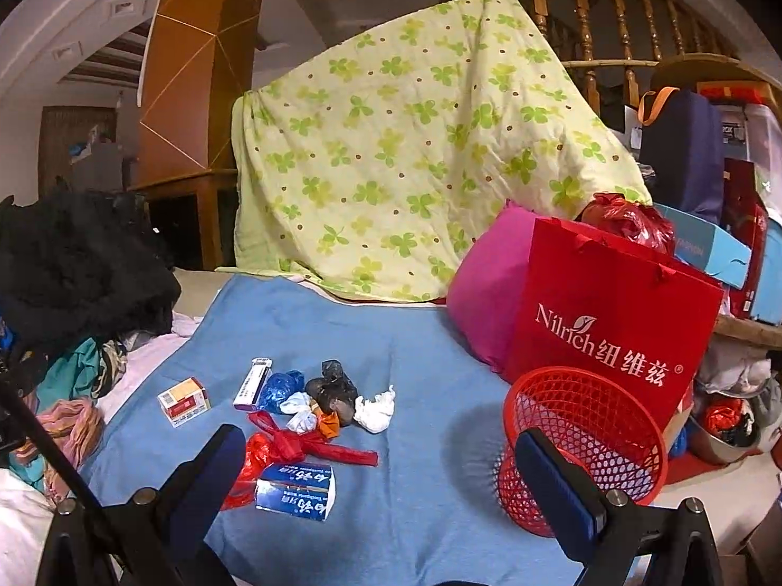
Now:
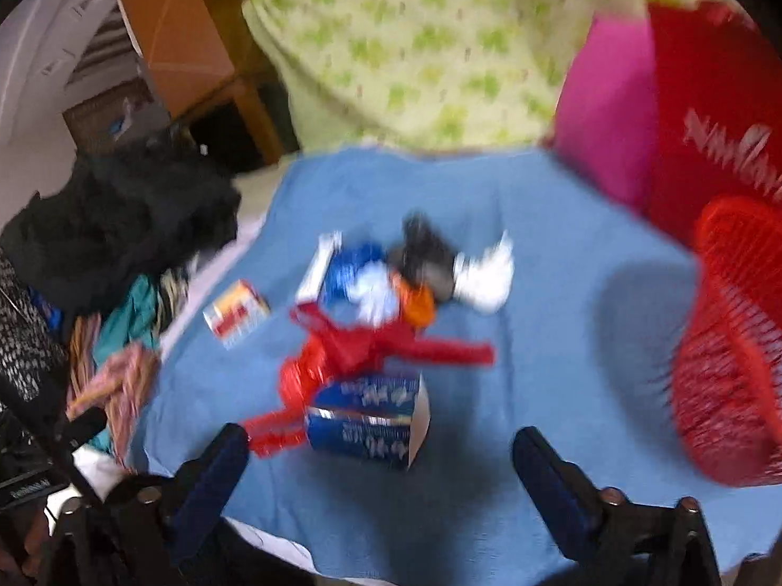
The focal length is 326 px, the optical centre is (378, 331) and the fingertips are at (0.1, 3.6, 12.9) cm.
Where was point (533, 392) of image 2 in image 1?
[403, 483]
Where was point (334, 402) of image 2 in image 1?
[276, 476]
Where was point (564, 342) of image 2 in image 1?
[426, 454]
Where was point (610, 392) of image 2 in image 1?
[456, 485]
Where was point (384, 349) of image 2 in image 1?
[306, 449]
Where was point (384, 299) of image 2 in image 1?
[307, 417]
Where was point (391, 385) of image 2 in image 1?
[314, 470]
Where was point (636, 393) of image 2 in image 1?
[474, 485]
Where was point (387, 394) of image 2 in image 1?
[311, 476]
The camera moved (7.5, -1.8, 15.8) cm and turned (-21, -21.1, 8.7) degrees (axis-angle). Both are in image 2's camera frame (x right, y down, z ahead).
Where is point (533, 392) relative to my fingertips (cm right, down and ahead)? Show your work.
Match in image 1: (403, 483)
Lens distortion: too large to triangulate
Depth ≈ 25.8 cm
Right of the camera ≈ 13.6 cm
Down from the camera ≈ 5.3 cm
From the fingertips = (right, down, depth) - fingertips = (13.6, 5.3, 25.8) - (0.1, 3.6, 12.9) = (13.5, 1.7, 12.9) cm
Between the fingers? no
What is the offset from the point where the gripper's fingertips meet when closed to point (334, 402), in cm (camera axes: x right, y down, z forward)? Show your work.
Match in image 1: (276, 476)
Lens distortion: too large to triangulate
Depth ≈ 27.1 cm
Right of the camera = (x - centre x) * depth / focal length = (334 - 378) * 27.1 / 326 = -3.7 cm
Down from the camera = (y - centre y) * depth / focal length = (402 - 331) * 27.1 / 326 = 5.9 cm
From the fingertips = (right, down, depth) - fingertips = (-3.7, 5.9, 27.1) - (0.1, 3.6, 12.9) = (-3.8, 2.3, 14.2) cm
Between the fingers? no
